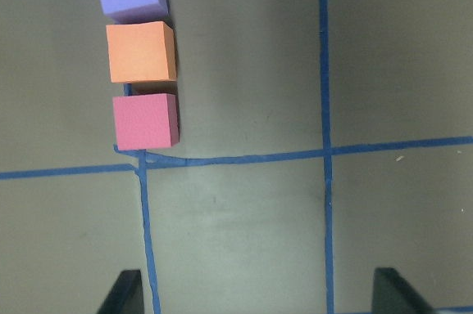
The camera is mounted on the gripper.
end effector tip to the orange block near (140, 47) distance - 336 millimeters.
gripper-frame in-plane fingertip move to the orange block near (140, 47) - 116 millimeters left, then 128 millimeters up.
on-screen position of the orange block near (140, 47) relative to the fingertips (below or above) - Above.
